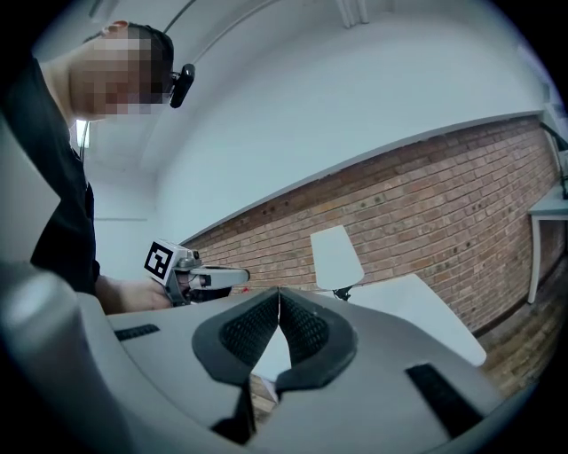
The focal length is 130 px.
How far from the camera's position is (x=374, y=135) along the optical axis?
524mm

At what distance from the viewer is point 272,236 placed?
97.4 cm

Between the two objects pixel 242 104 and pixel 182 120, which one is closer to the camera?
pixel 242 104

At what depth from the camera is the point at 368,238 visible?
67.3 cm

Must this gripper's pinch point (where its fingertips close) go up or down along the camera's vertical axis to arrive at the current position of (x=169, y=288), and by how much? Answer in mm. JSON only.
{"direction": "down", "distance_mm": 60}

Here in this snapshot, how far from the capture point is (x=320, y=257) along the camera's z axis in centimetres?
39.6

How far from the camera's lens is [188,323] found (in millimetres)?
50

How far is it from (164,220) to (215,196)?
1573 millimetres

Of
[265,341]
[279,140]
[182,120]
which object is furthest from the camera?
[182,120]

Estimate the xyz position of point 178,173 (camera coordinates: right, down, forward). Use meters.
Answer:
(-1.449, -0.710, 1.509)

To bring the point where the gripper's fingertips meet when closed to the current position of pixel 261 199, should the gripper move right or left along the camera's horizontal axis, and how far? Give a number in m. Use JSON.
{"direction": "left", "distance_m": 0.137}

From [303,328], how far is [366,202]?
779mm

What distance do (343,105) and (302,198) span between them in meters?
0.624

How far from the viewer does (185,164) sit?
141.9 cm

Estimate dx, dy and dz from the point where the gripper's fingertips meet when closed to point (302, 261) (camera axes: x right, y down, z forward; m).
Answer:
(0.129, 0.189, 0.758)

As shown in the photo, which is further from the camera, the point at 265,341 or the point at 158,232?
the point at 158,232

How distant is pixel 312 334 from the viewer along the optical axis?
65mm

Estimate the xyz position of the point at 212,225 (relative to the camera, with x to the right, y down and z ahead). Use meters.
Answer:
(-0.646, 0.009, 1.134)

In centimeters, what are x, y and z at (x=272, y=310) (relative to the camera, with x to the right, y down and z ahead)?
(-0.8, 6.7, 9.3)

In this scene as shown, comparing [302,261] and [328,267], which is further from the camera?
[302,261]

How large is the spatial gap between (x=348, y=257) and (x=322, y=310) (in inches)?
13.40

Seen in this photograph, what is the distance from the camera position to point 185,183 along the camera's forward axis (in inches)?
54.33

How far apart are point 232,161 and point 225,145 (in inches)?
8.44

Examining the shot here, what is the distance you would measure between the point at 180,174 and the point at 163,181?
886 millimetres

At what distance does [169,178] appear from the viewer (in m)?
1.721

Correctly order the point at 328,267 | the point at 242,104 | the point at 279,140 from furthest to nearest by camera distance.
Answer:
1. the point at 242,104
2. the point at 279,140
3. the point at 328,267

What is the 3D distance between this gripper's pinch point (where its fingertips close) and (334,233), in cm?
32.2
